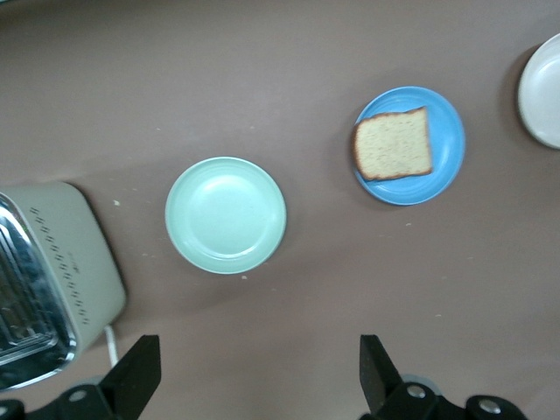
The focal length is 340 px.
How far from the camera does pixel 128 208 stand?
1.903 ft

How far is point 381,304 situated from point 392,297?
0.93 inches

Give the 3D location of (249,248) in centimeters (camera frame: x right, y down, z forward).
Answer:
(-5.8, 6.0, 59.6)

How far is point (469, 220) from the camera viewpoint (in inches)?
24.49

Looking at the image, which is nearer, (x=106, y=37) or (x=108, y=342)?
(x=106, y=37)

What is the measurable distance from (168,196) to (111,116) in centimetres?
16.4

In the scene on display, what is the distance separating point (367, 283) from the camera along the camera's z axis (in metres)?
0.627

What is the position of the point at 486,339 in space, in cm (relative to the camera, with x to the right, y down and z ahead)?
(40.1, 24.8, 66.0)

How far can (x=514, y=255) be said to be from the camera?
0.638m

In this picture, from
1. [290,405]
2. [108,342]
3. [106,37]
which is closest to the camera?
[106,37]

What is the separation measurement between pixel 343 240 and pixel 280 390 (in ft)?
1.032

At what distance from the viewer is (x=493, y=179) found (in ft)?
2.014

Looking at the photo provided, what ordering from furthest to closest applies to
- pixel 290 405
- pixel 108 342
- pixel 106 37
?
pixel 290 405
pixel 108 342
pixel 106 37

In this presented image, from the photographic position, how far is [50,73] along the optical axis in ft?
1.774

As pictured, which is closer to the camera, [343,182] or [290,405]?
[343,182]

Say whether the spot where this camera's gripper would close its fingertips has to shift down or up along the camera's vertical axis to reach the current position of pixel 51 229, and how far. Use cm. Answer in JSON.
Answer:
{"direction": "up", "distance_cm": 4.1}

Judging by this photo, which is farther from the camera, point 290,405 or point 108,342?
point 290,405

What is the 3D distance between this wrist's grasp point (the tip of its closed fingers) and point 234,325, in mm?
486

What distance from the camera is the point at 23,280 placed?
1.329 feet

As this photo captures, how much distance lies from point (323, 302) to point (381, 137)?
310mm

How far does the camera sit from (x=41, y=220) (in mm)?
431

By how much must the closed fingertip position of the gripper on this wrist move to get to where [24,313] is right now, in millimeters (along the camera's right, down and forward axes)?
(-321, 66, 265)

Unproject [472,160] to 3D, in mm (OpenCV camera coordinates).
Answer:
(341, -96, 606)

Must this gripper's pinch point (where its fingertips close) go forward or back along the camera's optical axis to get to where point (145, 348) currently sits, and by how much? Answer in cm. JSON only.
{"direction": "back", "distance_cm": 2.9}

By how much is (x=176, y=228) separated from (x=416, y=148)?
427 mm

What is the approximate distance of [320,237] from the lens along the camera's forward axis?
60.9cm

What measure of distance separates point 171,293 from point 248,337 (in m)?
0.163
